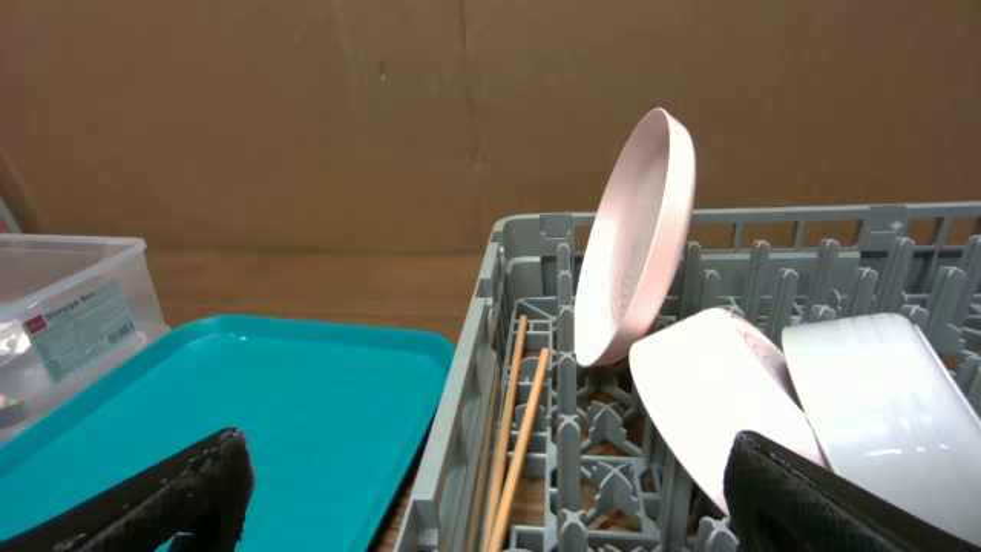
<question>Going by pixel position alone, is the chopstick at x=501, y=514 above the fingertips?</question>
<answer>no</answer>
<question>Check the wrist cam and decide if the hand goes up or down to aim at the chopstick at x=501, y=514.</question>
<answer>down</answer>
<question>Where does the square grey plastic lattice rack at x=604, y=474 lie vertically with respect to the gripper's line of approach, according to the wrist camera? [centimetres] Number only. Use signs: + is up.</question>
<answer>-15.2</answer>
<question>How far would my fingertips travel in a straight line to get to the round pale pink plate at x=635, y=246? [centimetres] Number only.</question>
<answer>30.2</answer>
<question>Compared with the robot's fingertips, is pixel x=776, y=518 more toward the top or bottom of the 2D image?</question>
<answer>bottom</answer>
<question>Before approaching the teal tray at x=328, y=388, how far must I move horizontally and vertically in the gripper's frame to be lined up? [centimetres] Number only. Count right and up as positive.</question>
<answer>[-13.3, -18.8]</answer>
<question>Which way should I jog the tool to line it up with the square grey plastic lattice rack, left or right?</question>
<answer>right</answer>
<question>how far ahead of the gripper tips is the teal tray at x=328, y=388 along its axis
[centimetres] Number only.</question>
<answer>26.5</answer>
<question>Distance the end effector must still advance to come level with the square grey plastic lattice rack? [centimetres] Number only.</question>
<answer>14.0</answer>
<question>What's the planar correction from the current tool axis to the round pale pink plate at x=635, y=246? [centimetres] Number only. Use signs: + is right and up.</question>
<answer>[10.9, -6.4]</answer>
